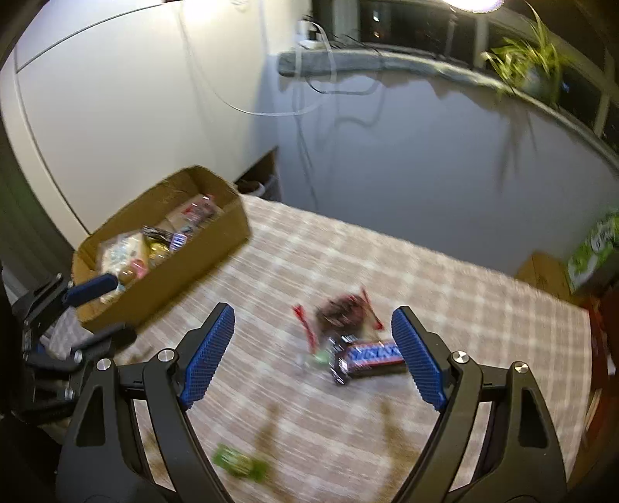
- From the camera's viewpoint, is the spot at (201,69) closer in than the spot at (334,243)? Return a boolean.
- False
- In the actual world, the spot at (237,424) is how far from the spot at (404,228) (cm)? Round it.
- Approximately 75 centimeters.
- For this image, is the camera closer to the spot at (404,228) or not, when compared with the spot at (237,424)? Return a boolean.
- False
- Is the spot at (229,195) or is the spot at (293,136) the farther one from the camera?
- The spot at (293,136).
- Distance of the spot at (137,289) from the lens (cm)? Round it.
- Approximately 20 centimeters.
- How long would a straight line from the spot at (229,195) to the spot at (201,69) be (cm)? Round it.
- Approximately 37 centimeters.
